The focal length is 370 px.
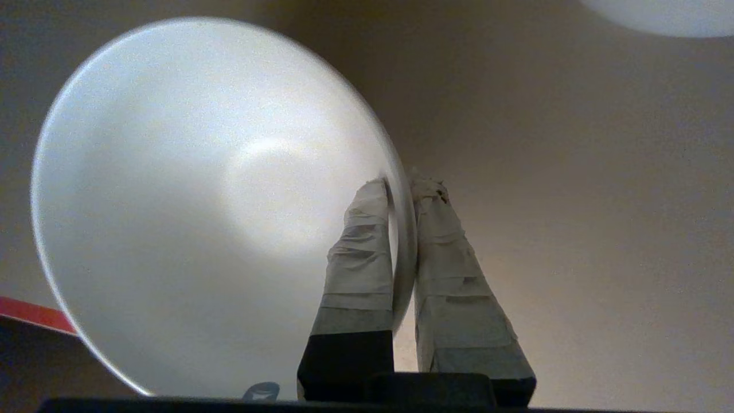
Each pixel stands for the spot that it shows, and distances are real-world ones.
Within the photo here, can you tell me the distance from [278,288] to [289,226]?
0.034m

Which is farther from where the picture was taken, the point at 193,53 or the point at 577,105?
the point at 577,105

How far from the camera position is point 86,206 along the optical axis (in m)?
0.168

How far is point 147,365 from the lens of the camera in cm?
16.7

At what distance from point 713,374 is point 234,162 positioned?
12.69 inches

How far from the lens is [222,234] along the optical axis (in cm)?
20.6

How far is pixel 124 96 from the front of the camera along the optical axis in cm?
15.7

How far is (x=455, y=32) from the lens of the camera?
19.3cm

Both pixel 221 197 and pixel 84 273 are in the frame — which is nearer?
pixel 84 273

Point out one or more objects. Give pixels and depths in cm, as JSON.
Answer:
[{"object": "bowl", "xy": [189, 201], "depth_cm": 19.7}]

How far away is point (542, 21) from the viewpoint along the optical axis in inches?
7.56

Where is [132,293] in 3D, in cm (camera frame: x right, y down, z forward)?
(-11.4, 4.1, 17.7)

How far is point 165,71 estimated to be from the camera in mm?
155

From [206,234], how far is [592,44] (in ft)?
0.746

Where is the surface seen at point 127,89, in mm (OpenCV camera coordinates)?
(-103, -50, 156)

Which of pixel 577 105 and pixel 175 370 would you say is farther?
pixel 577 105

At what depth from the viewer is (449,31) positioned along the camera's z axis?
0.632ft

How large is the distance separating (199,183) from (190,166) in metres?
0.010
